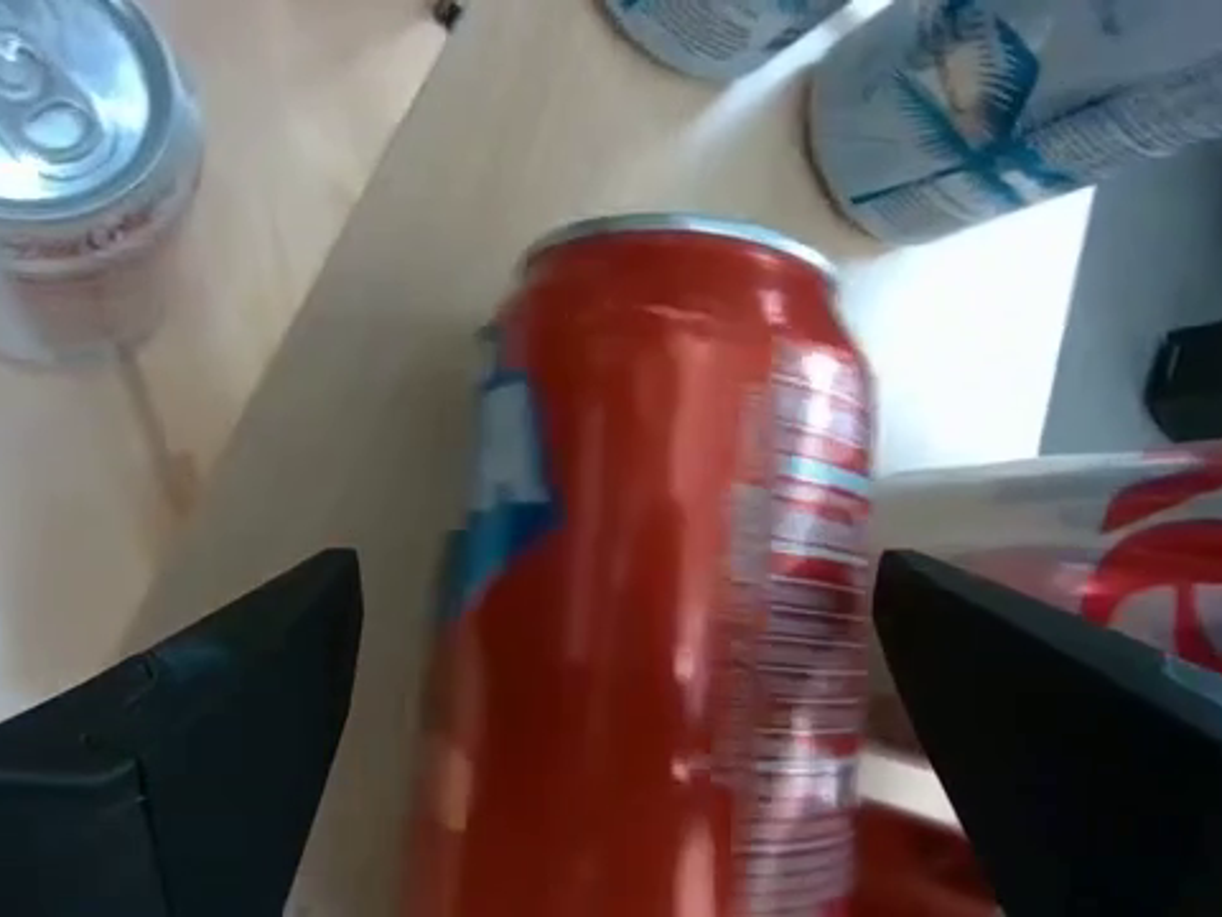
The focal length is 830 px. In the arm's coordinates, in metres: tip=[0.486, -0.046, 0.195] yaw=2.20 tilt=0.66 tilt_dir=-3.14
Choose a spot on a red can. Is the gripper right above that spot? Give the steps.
Red can: at (645, 717)
Going straight down, the gripper lands at: (644, 589)
Offset right in the image ≈ -0.007 m
Offset up in the image ≈ -0.015 m
Image right, in the arm's axes = (cos(yaw), sin(yaw)) = (cos(2.20), sin(2.20)) = (-0.589, 0.808)
Image up, in the arm's axes = (-sin(yaw), cos(yaw)) = (-0.808, -0.589)
Move = offset right × image right + offset up × image up = -0.007 × (-0.589, 0.808) + (-0.015) × (-0.808, -0.589) = (0.016, 0.003) m
Goal = tip + move = (0.486, -0.046) + (0.016, 0.003) = (0.502, -0.043) m
Distance to move = √(0.016² + 0.003²) = 0.016 m
Lined up (within 0.02 m)? 0.016 < 0.02, so yes
